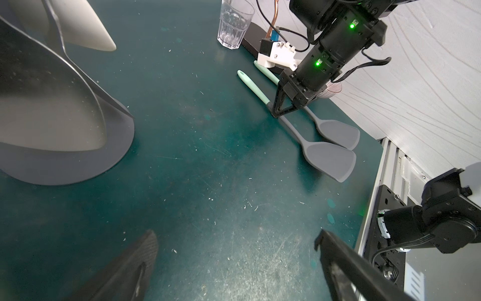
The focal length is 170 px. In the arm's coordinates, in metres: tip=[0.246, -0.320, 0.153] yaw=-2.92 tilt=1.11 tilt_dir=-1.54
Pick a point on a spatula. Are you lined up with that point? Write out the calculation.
Spatula: pixel (330, 160)
Where the gripper would land, going straight down: (197, 256)
Gap right in the picture ≈ 0.231 m
Gap up in the picture ≈ 0.150 m
Picture right, in the arm's axes = (cos(yaw), sin(yaw)) = (cos(-2.92), sin(-2.92)) = (-0.976, -0.220)
Picture up, in the arm's axes = (-sin(yaw), cos(yaw)) = (0.220, -0.976)
Move = gap right · picture right + gap up · picture up = 0.231 · (-0.976, -0.220) + 0.150 · (0.220, -0.976) = (-0.192, -0.197) m
New position = tip + move = (0.246, -0.320) + (-0.192, -0.197) = (0.054, -0.517) m
Distance to move = √((-0.192)² + (-0.197)²) = 0.275 m
Lined up (within 0.02 m)? 0.275 ≥ 0.02, so no
